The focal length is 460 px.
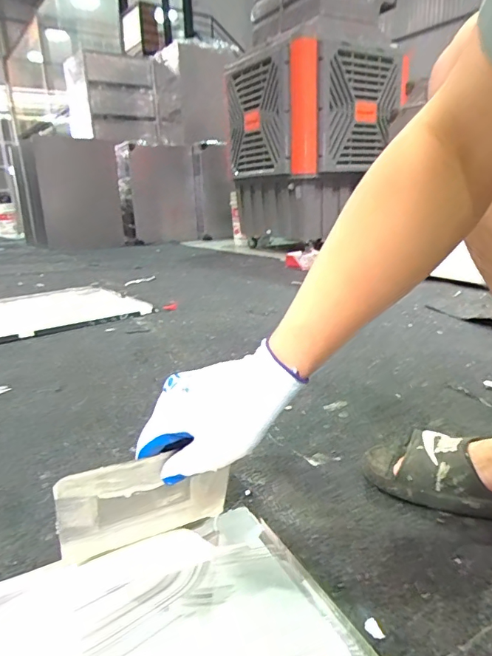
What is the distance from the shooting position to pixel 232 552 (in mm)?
452

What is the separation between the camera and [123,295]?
5.149 feet

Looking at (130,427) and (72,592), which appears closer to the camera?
(72,592)

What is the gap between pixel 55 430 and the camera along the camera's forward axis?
0.700 meters

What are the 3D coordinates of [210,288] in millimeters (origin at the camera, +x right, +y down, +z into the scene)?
(-127, -144, 1653)

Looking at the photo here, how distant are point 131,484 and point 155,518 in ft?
0.207

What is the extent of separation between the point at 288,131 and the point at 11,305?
1.498 m

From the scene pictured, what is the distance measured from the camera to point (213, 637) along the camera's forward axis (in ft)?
1.211

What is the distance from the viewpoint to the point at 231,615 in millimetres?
387

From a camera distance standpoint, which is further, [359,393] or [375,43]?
[375,43]

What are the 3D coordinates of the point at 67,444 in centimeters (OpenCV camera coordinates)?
(-25.8, 16.8, 65.9)

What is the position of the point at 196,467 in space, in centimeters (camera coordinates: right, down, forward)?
(-4.3, 11.9, 39.0)

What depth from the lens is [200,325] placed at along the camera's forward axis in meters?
1.198

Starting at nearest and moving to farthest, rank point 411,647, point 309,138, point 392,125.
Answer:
point 411,647 → point 392,125 → point 309,138

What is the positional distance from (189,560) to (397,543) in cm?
20.8

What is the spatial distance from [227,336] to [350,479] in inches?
23.61

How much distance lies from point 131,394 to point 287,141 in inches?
70.73

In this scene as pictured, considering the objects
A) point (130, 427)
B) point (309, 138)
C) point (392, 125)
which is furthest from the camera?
point (309, 138)

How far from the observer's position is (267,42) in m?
2.059

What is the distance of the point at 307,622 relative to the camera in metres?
0.381

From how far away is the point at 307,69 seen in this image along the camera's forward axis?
205.0 centimetres

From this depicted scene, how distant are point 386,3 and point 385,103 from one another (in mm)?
429
